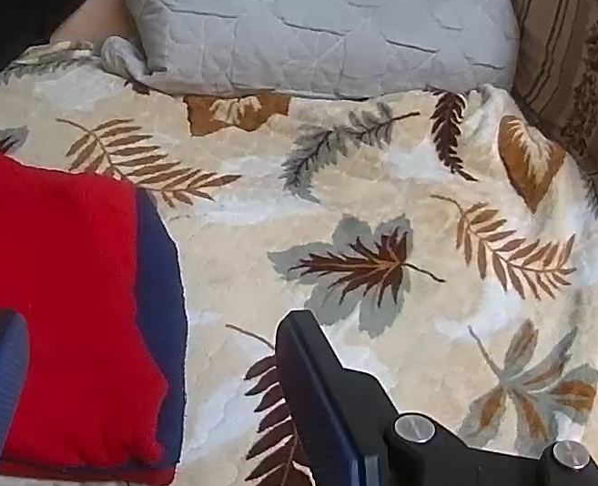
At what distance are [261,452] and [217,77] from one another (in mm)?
433

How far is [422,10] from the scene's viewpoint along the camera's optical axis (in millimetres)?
707

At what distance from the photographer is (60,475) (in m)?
0.270

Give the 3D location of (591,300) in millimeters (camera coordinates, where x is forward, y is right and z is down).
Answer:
(489, 287, 62)

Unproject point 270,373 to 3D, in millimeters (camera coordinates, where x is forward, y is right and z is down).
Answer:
(377, -16, 89)

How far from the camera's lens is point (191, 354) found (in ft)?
1.224

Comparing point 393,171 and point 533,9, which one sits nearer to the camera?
point 393,171

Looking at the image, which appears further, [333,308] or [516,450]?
[333,308]

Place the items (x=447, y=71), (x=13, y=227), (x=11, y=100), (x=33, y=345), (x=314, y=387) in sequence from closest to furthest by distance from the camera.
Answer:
(x=314, y=387), (x=33, y=345), (x=13, y=227), (x=11, y=100), (x=447, y=71)

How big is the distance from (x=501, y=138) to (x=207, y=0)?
0.399 m

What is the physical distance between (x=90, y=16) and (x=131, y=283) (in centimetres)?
51.0

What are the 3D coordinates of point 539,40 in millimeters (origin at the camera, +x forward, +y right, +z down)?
(741, 373, -276)

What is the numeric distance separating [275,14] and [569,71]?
0.425 meters

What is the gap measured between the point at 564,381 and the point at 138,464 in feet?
1.095

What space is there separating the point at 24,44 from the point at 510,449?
0.697 meters

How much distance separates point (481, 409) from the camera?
15.31 inches

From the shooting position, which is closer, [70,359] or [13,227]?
[70,359]

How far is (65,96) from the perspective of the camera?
582 mm

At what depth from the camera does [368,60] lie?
672 millimetres

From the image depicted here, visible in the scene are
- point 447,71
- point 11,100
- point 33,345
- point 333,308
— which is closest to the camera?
point 33,345

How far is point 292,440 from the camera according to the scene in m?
0.337

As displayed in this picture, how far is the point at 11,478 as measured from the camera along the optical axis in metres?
0.262

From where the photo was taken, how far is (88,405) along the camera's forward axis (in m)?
0.263
